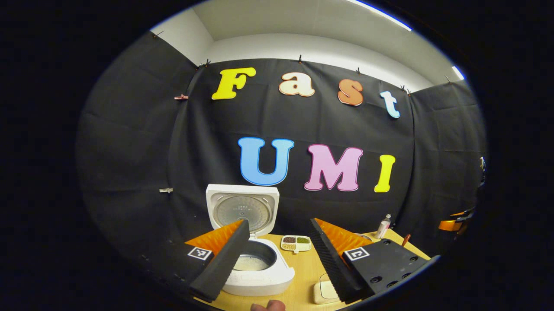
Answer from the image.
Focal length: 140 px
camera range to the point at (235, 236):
3.9 in.
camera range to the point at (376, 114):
29.7 in.
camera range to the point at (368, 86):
30.3 in.
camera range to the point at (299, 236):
26.7 in.
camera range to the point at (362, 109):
30.0 in.
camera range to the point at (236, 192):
15.6 in.
